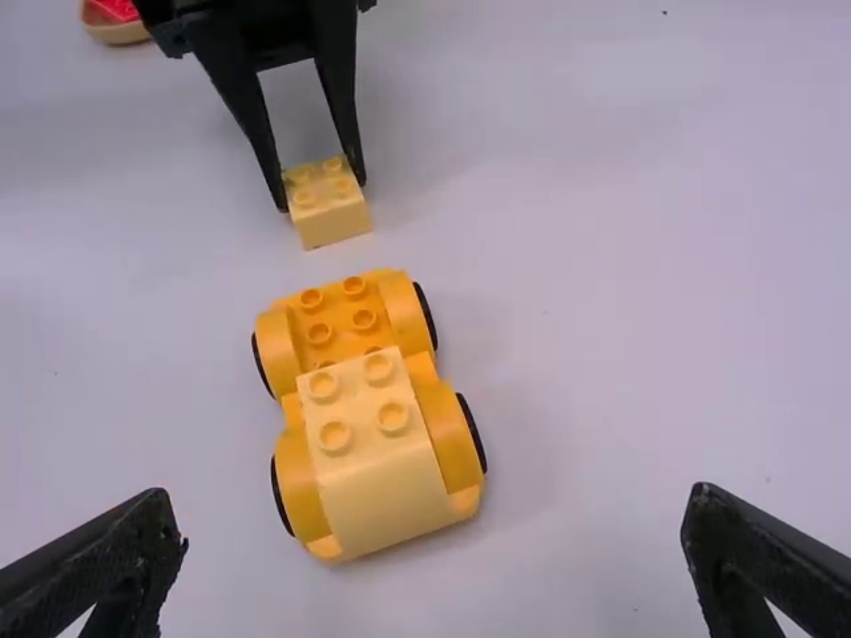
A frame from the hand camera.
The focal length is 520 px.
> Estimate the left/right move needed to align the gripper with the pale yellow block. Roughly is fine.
left: 13 millimetres
